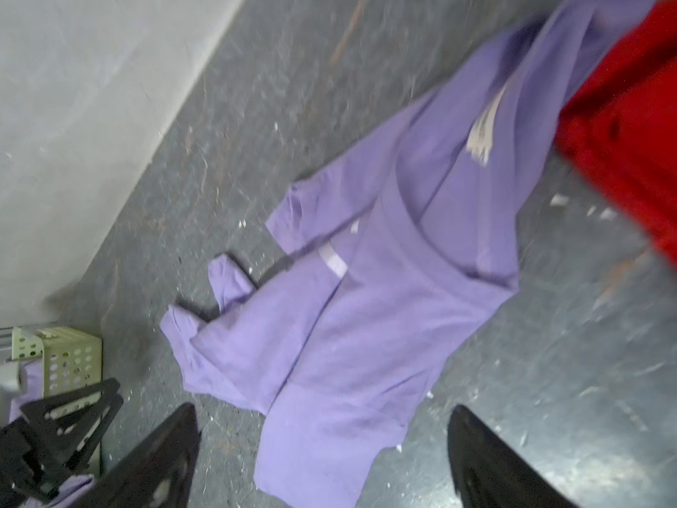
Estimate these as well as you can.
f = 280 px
> What's nearer the camera in this picture, the point at (106, 437) or the point at (338, 117)?
A: the point at (106, 437) B: the point at (338, 117)
B
> Depth of the point at (497, 298) from the viewer?
A: 19 cm B: 63 cm C: 28 cm D: 42 cm
A
> Give me the range from the camera to the point at (639, 146).
A: 3 cm B: 7 cm C: 15 cm
C
